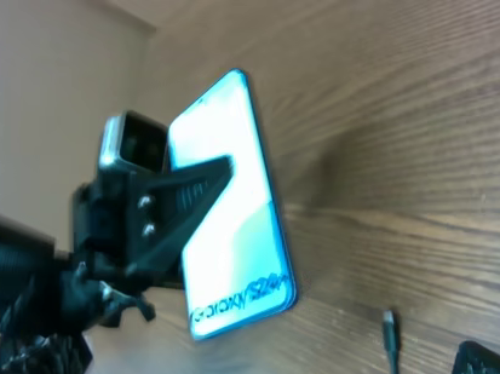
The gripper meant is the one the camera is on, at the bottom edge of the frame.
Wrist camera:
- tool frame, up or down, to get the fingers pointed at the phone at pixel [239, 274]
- Down.
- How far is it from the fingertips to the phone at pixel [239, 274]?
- Approximately 116 mm.
